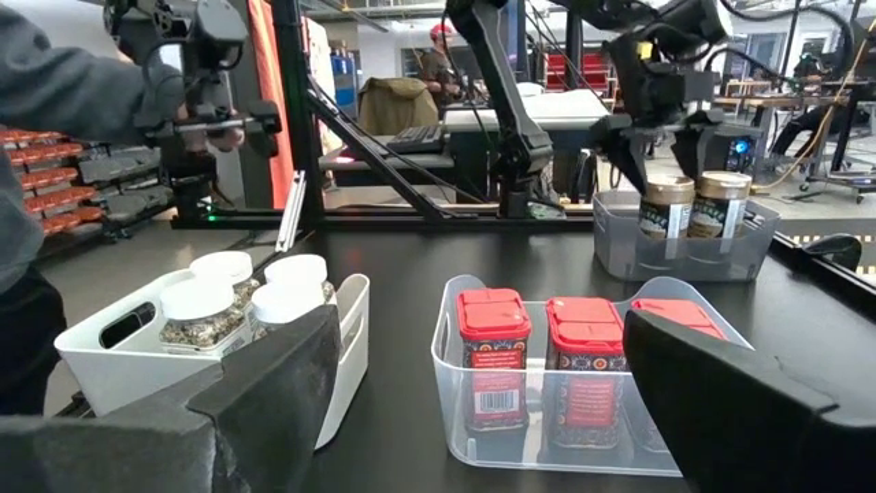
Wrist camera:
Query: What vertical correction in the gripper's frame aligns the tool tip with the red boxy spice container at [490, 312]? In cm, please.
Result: down: 8.9
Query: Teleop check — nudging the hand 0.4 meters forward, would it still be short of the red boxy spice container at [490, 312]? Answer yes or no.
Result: no
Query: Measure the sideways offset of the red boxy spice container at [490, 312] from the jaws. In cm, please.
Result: right: 2.0
